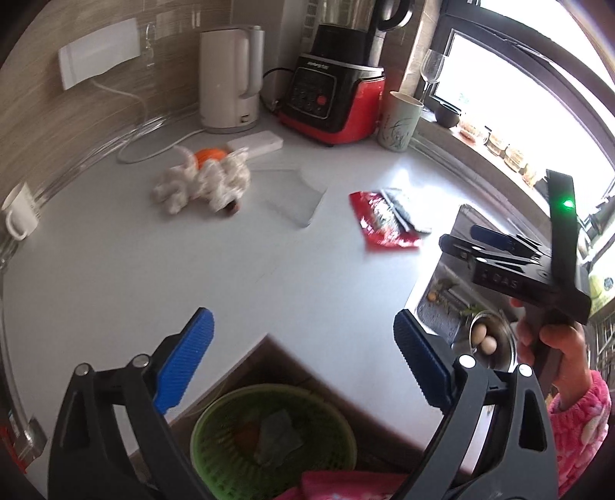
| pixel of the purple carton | Not visible. |
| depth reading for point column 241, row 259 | 11.2 inches. |
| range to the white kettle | 14.7 inches. |
